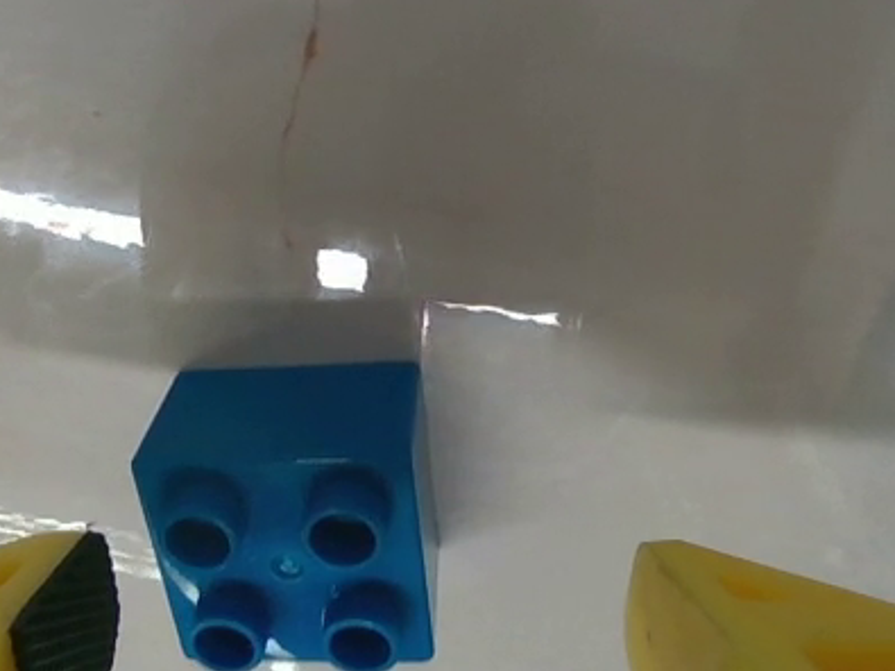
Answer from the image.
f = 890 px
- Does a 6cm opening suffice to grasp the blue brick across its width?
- Yes
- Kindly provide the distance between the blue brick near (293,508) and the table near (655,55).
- 6.1cm
